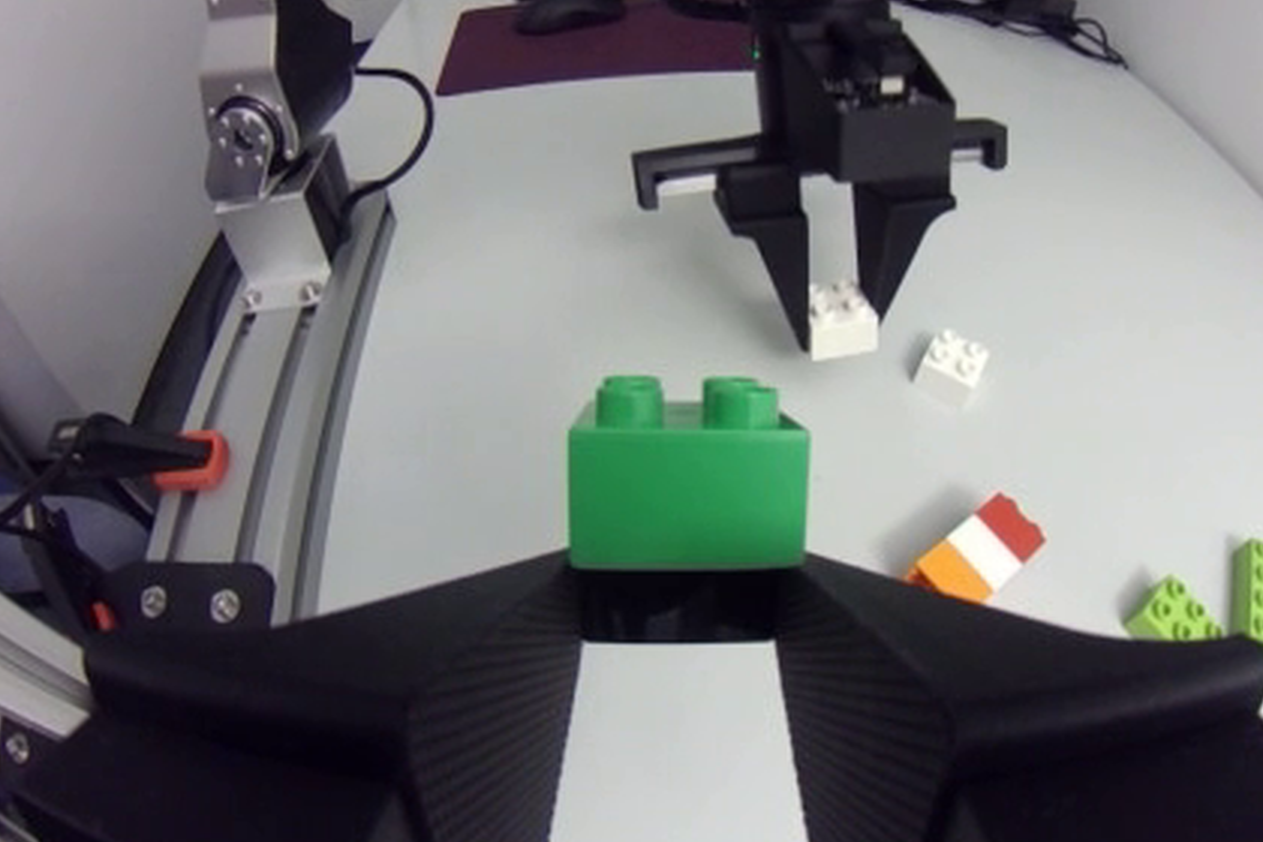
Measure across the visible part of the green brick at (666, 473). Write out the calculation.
Real size ≈ 3.1 cm
Edge pixels: (569, 473), (807, 473)
Size in the image = 807 - 569 = 238 px
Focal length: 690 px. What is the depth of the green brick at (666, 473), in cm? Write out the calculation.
Depth = focal length × real size / size in the image = 690 × 3.1 / 238 = 9.0 cm
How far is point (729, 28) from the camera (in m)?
0.67
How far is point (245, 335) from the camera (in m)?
0.32
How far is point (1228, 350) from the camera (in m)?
0.39
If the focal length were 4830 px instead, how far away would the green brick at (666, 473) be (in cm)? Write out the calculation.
Depth = focal length × real size / size in the image = 4830 × 3.1 / 238 = 62.9 cm
